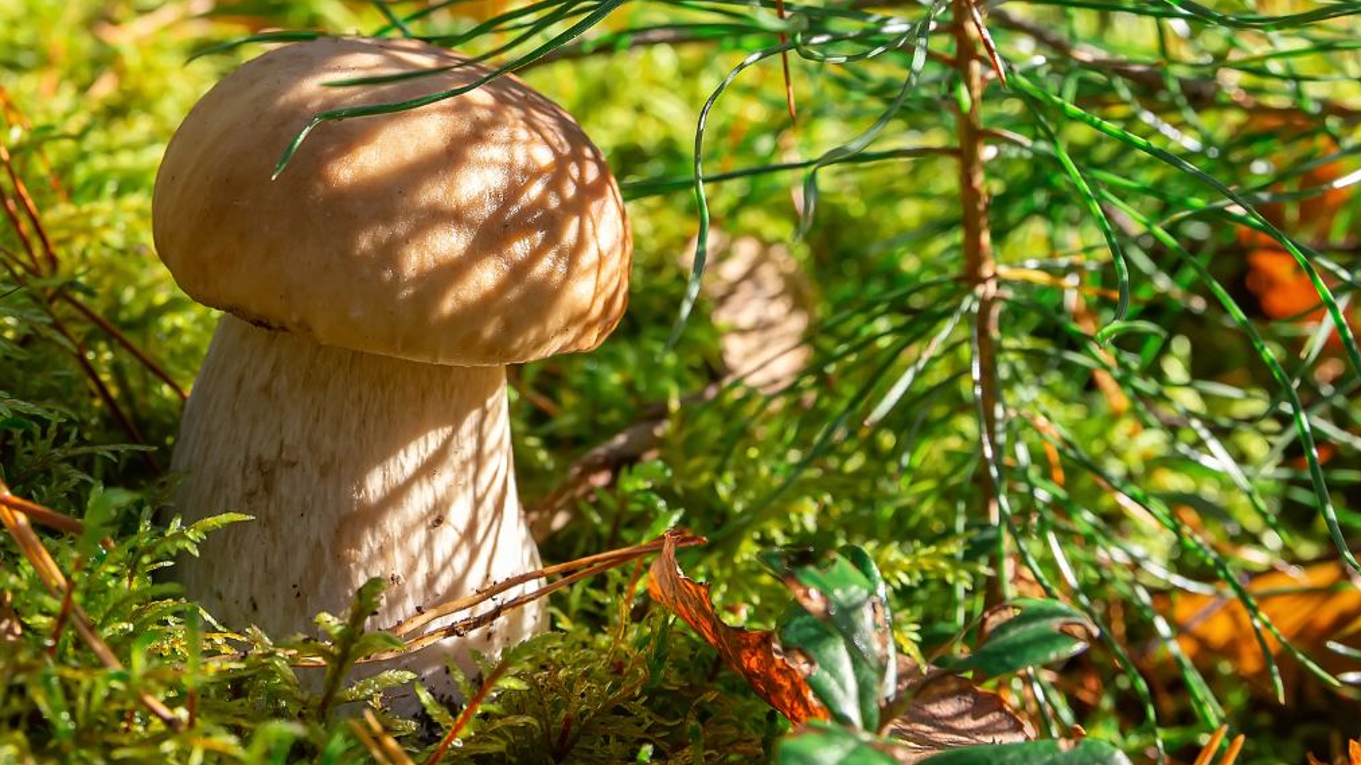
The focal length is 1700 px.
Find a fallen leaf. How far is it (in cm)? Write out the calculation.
Location: (733, 641)
Opposite edges: (651, 566), (818, 719)
Size in the image = sqrt((818 - 651)^2 + (719 - 566)^2) = 226 px
Physical size: about 3.7 cm
Distance = focal length * physical size / size in the image = 1700 * 3.7 / 226 = 27.8 cm
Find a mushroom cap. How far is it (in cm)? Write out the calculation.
Location: (393, 207)
Opposite edges: (164, 162), (631, 258)
Size in the image = sqrt((631 - 164)^2 + (258 - 162)^2) = 477 px
Physical size: about 7.5 cm
Distance = focal length * physical size / size in the image = 1700 * 7.5 / 477 = 26.7 cm
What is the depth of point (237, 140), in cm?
27.0
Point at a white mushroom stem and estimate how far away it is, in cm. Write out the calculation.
Location: (347, 488)
Opposite edges: (183, 420), (535, 561)
Size in the image = sqrt((535 - 183)^2 + (561 - 420)^2) = 379 px
Physical size: about 6.8 cm
Distance = focal length * physical size / size in the image = 1700 * 6.8 / 379 = 30.5 cm
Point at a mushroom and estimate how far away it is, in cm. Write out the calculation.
Location: (375, 327)
Opposite edges: (338, 609), (412, 43)
Size in the image = sqrt((412 - 338)^2 + (609 - 43)^2) = 571 px
Physical size: about 9.4 cm
Distance = focal length * physical size / size in the image = 1700 * 9.4 / 571 = 28.0 cm
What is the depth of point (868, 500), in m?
0.375
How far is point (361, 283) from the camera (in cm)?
26.0
